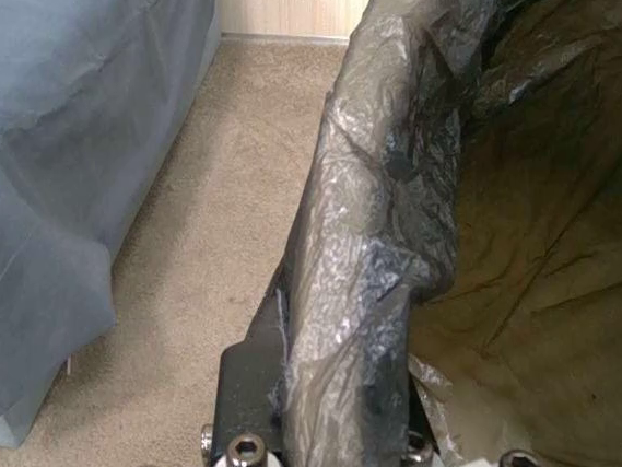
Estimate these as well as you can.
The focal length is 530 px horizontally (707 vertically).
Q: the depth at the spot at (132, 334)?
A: approximately 62.4 centimetres
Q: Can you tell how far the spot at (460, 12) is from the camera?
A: approximately 14.4 centimetres
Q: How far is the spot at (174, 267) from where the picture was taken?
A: approximately 69.4 centimetres
